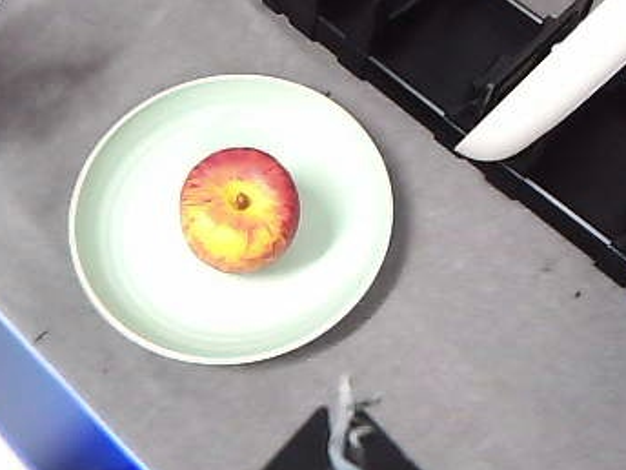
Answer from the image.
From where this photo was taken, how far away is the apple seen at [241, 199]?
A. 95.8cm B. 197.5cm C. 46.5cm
C
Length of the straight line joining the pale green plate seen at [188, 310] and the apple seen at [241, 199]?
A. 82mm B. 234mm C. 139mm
A
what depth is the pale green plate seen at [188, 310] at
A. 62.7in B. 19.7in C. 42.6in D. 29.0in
B
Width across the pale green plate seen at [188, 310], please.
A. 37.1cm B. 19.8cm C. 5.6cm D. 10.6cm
B
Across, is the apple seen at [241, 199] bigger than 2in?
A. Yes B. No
A
